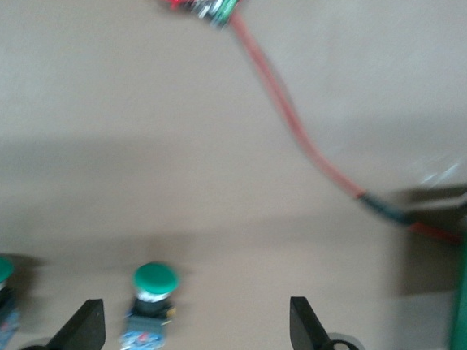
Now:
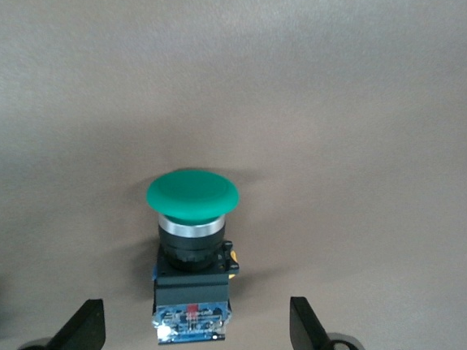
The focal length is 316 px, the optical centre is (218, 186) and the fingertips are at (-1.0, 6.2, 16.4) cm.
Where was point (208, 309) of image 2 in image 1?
[153, 337]
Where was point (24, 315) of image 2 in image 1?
[54, 321]
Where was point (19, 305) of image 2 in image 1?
[53, 315]
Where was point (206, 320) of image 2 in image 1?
[151, 342]
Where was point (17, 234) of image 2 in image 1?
[64, 277]
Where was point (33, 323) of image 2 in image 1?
[57, 326]
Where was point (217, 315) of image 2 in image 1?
[157, 341]
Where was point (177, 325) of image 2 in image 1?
[135, 342]
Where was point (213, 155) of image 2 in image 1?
[172, 257]
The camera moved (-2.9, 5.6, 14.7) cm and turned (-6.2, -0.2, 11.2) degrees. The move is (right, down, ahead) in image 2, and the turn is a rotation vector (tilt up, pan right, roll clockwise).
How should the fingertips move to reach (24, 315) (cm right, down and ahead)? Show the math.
In image 1: (54, 321)
Lens distortion: small
Without the rotation = (54, 321) rotated by (6.2, 0.2, -11.2) degrees = (87, 310)
Disparity in x = 87 − 24 = 63 px
Pixels from centre = 87 − 218 = -131 px
Depth = (focal length × move right − pixels from centre × move ahead) / disparity = (316 × (-2.9) − (-131) × 14.7) / 63 = (-916.4 − (-1925.7)) / 63 = 1009.3 / 63 = 16.0 cm
Right of the camera = (x − centre x) × depth / focal length = (24 − 218) × 16.0 / 316 = -9.8 cm
Down from the camera = (y − centre y) × depth / focal length = (315 − 186) × 16.0 / 316 = 6.5 cm
Offset = (right, down, depth) − fingertips = (-9.8, 6.5, 16.0) − (-1.0, 6.2, 16.4) = (-8.8, 0.3, -0.4) cm
Between the fingers? no
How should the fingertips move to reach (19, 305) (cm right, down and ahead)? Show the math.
In image 1: (53, 315)
Lens distortion: small
Without the rotation = (53, 315) rotated by (6.2, 0.2, -11.2) degrees = (85, 304)
Disparity in x = 85 − 19 = 66 px
Pixels from centre = 85 − 218 = -133 px
Depth = (focal length × move right − pixels from centre × move ahead) / disparity = (316 × (-2.9) − (-133) × 14.7) / 66 = (-916.4 − (-1955.1)) / 66 = 1038.7 / 66 = 15.7 cm
Right of the camera ≈ -10.0 cm
Down from the camera ≈ 6.1 cm
Offset = (right, down, depth) − fingertips = (-10.0, 6.1, 15.7) − (-1.0, 6.2, 16.4) = (-9.0, -0.1, -0.7) cm
Between the fingers? no
